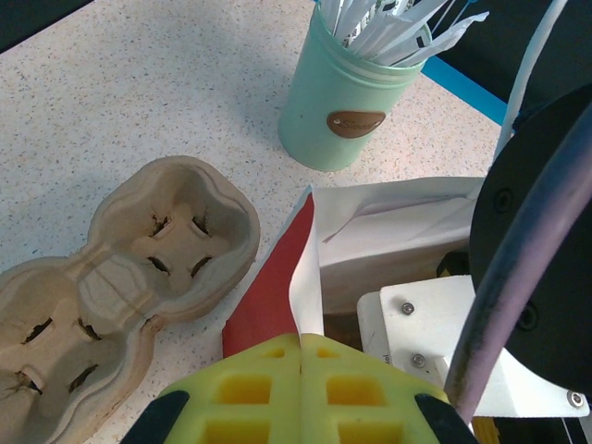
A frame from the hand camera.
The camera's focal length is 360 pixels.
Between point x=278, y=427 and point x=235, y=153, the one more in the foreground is point x=278, y=427.
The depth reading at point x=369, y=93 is 30.6 centimetres.
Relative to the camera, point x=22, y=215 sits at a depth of 31.8 centimetres.
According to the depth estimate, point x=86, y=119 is 37.0 centimetres from the camera.
